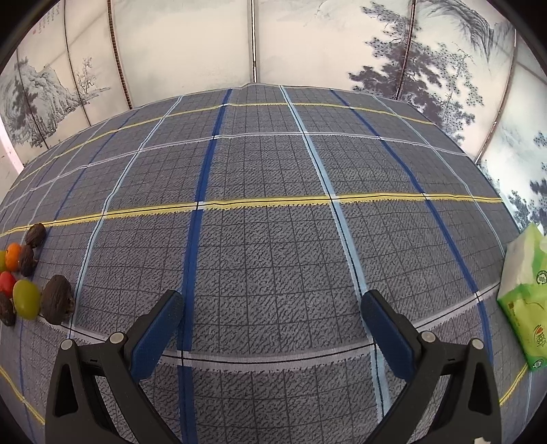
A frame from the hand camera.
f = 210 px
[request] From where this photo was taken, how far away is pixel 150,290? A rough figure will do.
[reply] Maybe 0.11 metres.
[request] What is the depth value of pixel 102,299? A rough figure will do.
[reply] I'd say 0.11 metres.
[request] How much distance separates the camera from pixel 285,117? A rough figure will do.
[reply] Maybe 0.25 metres.
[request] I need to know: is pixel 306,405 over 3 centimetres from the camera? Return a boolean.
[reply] True
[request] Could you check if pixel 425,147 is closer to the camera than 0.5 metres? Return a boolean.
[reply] True
